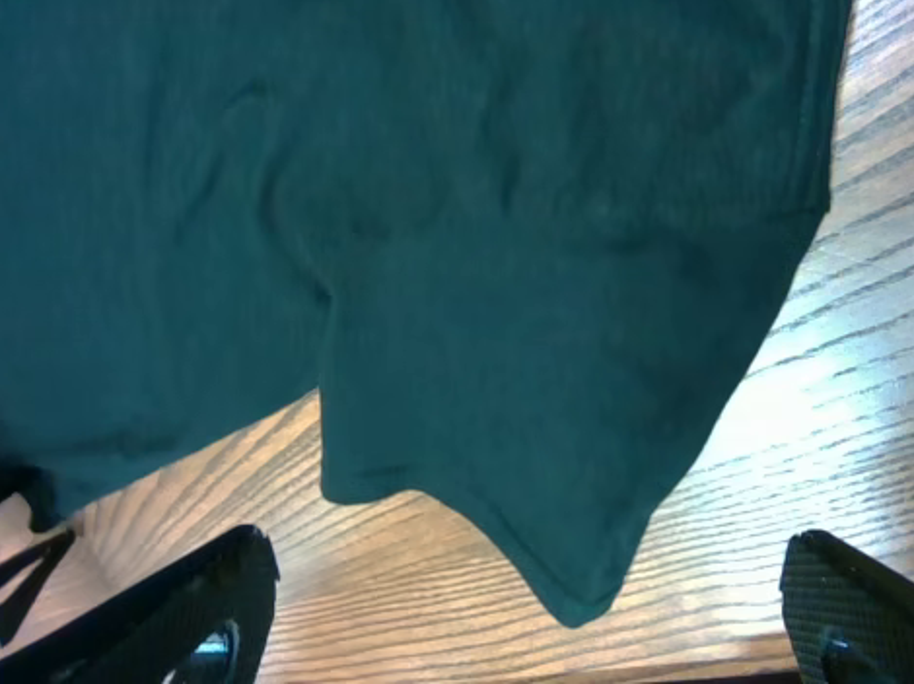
Q1. Please report the distance between the lens and the fabric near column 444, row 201.
A1. 21.9 cm.

Q2. Is the fabric located at the right of the gripper, in this picture? Reply YES or NO.
A2. NO.

Q3. How much higher or lower than the tool line is the fabric, as seen by the wrist camera?
A3. 2.1 cm up.

